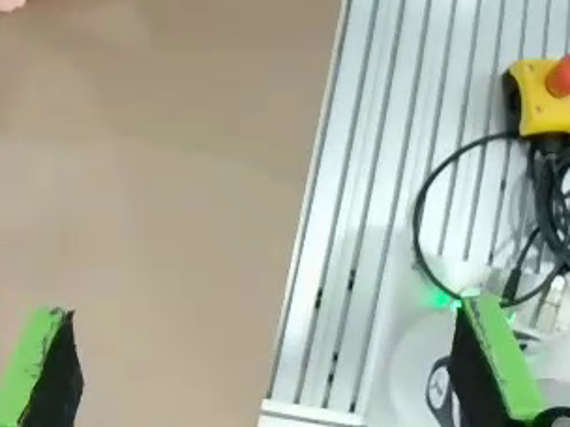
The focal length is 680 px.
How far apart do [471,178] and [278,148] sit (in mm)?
268

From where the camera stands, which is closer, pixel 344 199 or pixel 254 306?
pixel 254 306

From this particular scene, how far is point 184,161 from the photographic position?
54.7 cm

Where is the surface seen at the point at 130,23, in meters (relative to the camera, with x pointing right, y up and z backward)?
(-0.130, 0.158, -0.544)

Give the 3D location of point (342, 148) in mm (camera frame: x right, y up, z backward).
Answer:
(59, 67, -702)

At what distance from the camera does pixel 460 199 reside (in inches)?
28.41

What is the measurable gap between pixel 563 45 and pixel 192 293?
0.526m

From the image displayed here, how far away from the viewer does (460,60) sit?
728 millimetres

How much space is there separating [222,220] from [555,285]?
368mm

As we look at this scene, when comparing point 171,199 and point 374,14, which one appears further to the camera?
point 374,14

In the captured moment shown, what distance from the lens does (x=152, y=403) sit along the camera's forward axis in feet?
1.759

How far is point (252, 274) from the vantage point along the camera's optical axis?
0.552 metres

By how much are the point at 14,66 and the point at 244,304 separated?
0.275 metres

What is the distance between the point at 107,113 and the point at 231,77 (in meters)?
0.107

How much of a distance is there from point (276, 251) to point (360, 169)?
189mm

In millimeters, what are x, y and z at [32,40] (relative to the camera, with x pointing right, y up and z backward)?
(-212, 142, -530)

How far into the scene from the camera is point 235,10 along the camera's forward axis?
55.7 cm

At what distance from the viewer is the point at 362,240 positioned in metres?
0.705

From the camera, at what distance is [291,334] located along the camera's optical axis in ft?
2.255

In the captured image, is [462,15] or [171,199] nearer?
[171,199]

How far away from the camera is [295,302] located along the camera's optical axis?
688 mm
